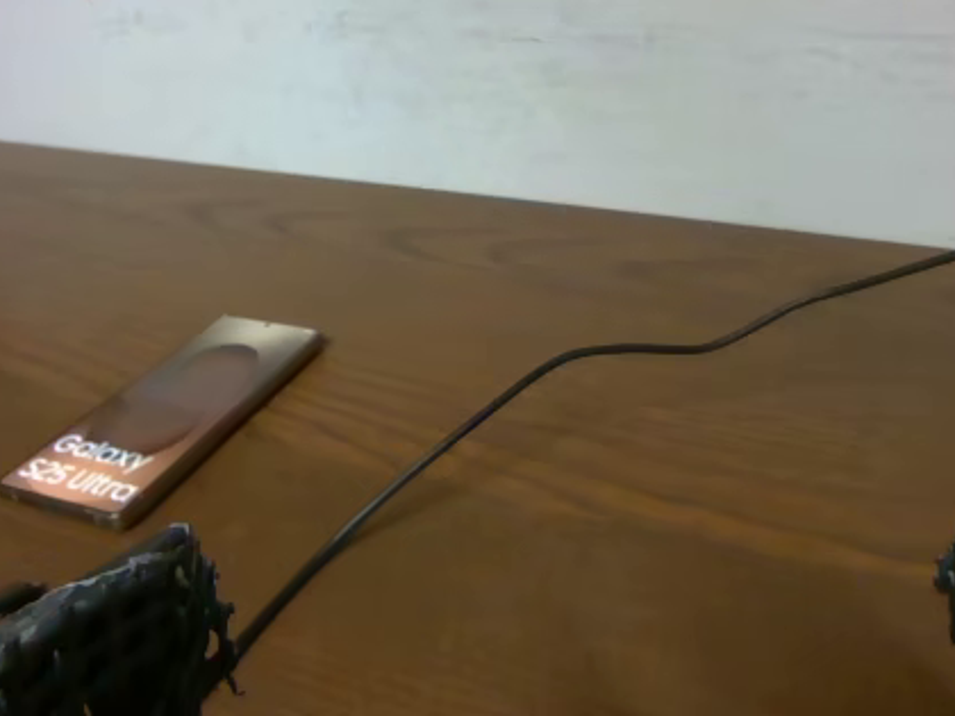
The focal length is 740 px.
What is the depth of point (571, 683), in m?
0.259
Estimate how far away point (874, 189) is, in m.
0.567
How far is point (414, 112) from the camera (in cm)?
64.6
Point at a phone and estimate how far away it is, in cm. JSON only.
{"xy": [103, 473], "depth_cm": 34.1}
